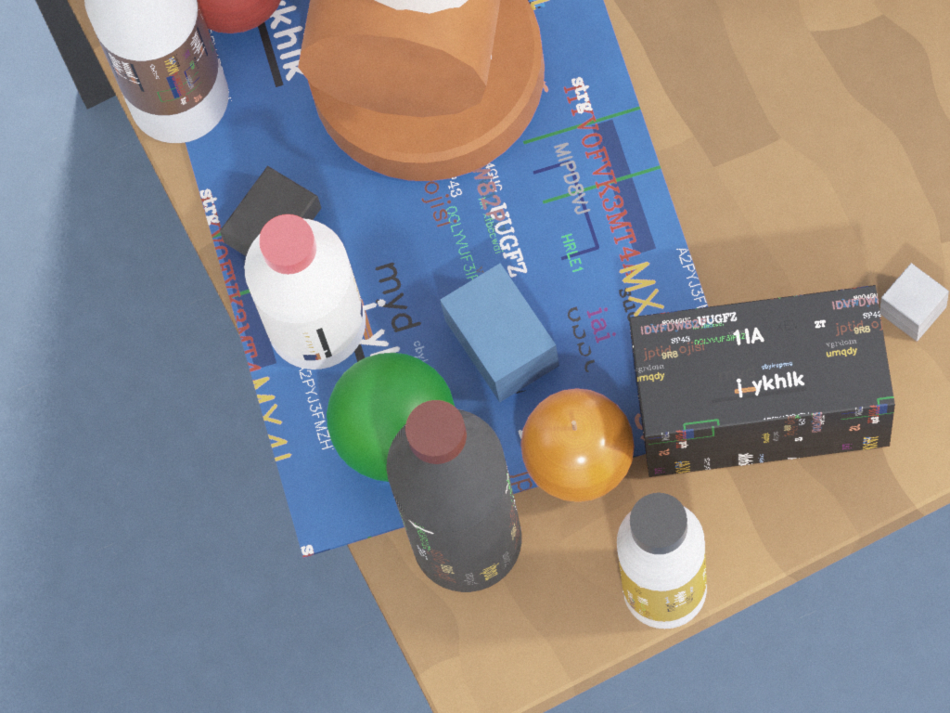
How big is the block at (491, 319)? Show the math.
Actual size: about 6.7 cm
Edges: (467, 283), (533, 381)
Size in pixels = sqrt((533 - 467)^2 + (381 - 283)^2) = 118 px
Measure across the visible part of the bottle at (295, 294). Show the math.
Actual size: about 5.6 cm
Edges: (258, 309), (352, 272)
Size in pixels = sqrt((352 - 258)^2 + (309 - 272)^2) = 101 px
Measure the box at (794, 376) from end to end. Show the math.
Actual size: about 13.7 cm
Edges: (639, 397), (888, 364)
Size in pixels = sqrt((888 - 639)^2 + (397 - 364)^2) = 251 px
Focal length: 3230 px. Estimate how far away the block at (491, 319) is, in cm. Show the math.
Distance from the camera = focal length * actual size / size in pixels = 3230 * 6.7 / 118 = 183.4 cm
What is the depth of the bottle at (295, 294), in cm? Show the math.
Distance from the camera = focal length * actual size / size in pixels = 3230 * 5.6 / 101 = 179.1 cm
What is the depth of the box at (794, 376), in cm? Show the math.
Distance from the camera = focal length * actual size / size in pixels = 3230 * 13.7 / 251 = 176.3 cm
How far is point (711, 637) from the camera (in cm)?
249.7
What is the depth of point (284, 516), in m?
2.558
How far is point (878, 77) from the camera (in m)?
1.895
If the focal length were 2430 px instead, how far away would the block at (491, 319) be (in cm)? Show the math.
Distance from the camera = focal length * actual size / size in pixels = 2430 * 6.7 / 118 = 138.0 cm
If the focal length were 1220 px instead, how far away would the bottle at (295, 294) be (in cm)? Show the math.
Distance from the camera = focal length * actual size / size in pixels = 1220 * 5.6 / 101 = 67.6 cm
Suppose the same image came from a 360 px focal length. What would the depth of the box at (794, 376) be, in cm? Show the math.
Distance from the camera = focal length * actual size / size in pixels = 360 * 13.7 / 251 = 19.6 cm
